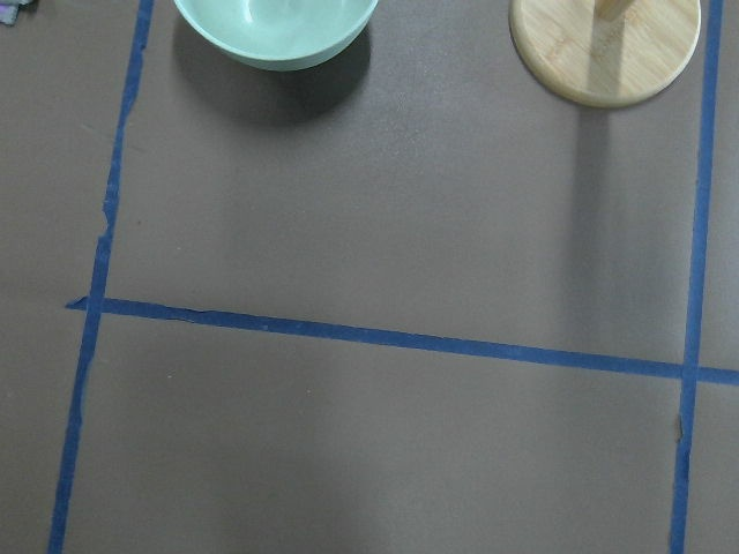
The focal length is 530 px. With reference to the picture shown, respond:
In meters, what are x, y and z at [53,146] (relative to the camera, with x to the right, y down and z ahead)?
(-0.214, -0.087, 0.359)

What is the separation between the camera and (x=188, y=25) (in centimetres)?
36.8

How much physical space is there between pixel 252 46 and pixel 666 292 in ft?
1.079

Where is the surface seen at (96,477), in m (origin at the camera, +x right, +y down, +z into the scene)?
(-0.178, 0.131, 0.346)

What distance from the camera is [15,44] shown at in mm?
363

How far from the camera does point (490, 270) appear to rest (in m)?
0.363

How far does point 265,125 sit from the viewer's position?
14.37 inches

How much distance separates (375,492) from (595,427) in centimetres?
15.3

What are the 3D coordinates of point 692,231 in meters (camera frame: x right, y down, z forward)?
(0.223, -0.030, 0.370)

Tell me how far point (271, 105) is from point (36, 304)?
0.673 ft

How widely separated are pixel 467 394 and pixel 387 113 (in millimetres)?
199

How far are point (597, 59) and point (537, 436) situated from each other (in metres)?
0.262

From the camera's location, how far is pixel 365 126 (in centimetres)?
36.7

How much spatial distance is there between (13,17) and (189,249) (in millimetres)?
202

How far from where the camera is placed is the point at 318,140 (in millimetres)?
366

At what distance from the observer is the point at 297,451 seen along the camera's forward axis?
35.1 centimetres

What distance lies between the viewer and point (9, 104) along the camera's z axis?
36.0 centimetres

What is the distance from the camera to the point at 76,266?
0.355m
